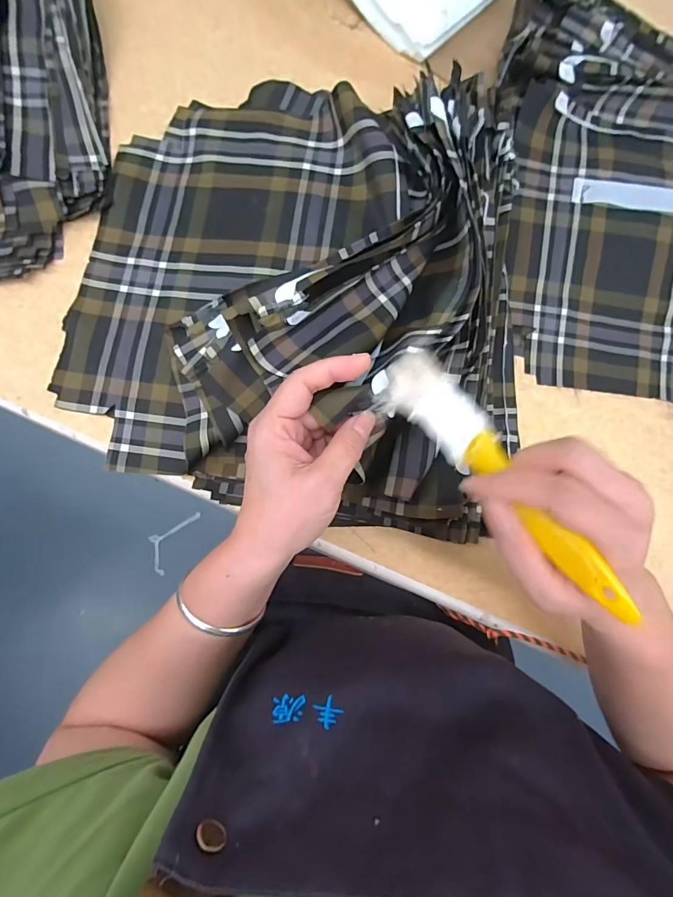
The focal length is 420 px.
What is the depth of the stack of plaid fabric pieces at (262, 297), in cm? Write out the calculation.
Endpoints: (454, 68), (454, 541)
True size ≈ 39.3 cm
Size in pixels = 541 - 68 = 473 px
Distance = focal length × true size / size in pixels = 420 × 39.3 / 473 = 34.9 cm
